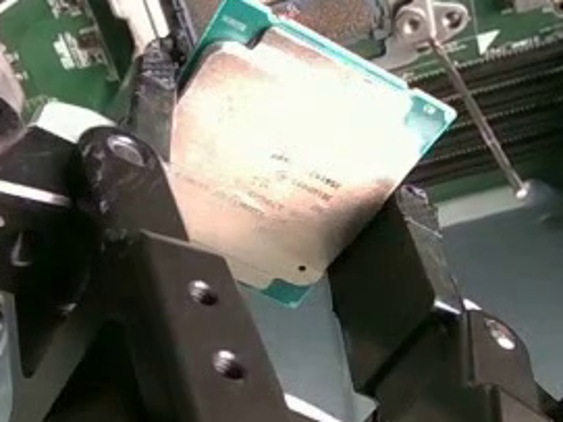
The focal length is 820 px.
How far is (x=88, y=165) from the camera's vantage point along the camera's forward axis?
0.113m

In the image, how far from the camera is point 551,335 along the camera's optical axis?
0.232 m

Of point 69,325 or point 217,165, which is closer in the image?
point 69,325

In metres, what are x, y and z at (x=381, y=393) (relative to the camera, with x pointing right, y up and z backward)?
(0.015, -0.029, -0.131)

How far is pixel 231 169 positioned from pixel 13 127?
4.6cm

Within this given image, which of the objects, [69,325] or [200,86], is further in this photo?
[200,86]

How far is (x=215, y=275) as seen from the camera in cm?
9.4

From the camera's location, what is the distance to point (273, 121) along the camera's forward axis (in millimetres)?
139

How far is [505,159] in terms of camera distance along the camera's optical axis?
26.3cm

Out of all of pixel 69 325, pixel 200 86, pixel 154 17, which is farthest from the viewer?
pixel 154 17

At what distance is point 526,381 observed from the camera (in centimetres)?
11.6

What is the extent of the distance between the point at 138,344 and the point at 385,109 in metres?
0.070

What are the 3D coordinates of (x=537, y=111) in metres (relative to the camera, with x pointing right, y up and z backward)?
(0.080, 0.031, -0.265)

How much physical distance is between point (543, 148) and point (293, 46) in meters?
0.162

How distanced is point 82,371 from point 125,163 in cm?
3.2

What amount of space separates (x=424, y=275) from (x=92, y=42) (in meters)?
0.150

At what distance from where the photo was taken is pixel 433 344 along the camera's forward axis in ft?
0.412

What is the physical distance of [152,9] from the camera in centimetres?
23.2

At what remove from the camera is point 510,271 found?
0.843ft

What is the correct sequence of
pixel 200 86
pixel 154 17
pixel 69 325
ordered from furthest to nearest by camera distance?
pixel 154 17
pixel 200 86
pixel 69 325

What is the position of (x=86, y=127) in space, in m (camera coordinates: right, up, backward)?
(-0.030, 0.013, -0.123)

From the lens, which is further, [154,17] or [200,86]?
[154,17]

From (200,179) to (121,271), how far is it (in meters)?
0.052
